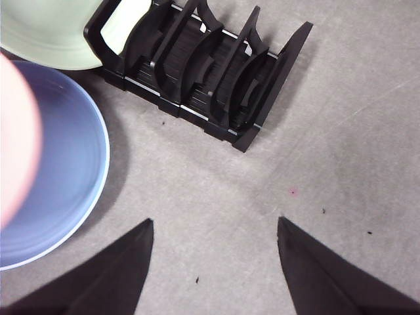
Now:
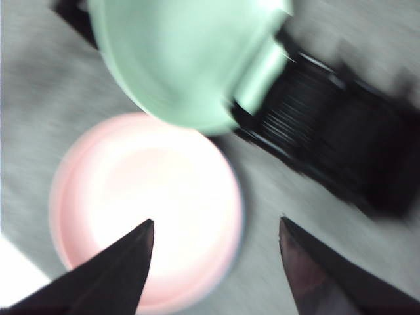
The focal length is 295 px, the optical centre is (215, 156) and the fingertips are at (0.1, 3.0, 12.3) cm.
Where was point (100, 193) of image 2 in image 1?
out of view
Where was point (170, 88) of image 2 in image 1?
[26, 22]
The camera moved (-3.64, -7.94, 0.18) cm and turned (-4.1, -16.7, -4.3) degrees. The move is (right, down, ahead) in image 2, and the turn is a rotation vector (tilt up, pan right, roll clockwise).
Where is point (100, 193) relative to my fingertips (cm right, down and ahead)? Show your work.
In image 1: out of view, so can't triangulate
Depth ≈ 34.7 cm
Right of the camera = (x - centre x) · depth / focal length = (100 - 215) · 34.7 / 295 = -13.5 cm
Down from the camera = (y - centre y) · depth / focal length = (193 - 156) · 34.7 / 295 = 4.4 cm
From the fingertips = (right, down, depth) - fingertips = (-13.5, 4.4, 34.7) - (0.1, 3.0, 12.3) = (-13.6, 1.4, 22.4) cm
Between the fingers? no
